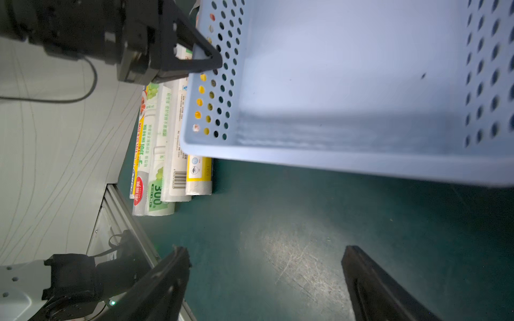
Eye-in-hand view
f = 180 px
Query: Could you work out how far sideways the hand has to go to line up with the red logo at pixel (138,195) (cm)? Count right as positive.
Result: -23.5
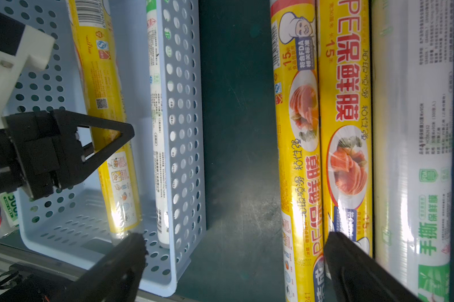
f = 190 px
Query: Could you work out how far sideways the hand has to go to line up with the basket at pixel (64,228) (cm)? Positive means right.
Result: -24.8
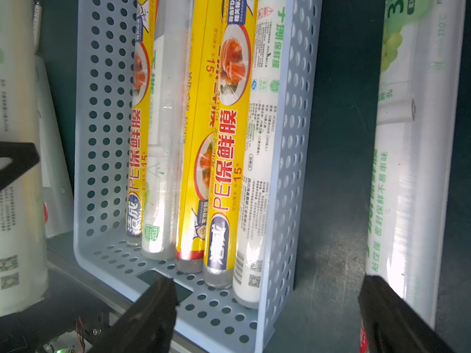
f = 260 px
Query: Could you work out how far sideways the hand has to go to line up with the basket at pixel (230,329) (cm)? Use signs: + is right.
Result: -2.9
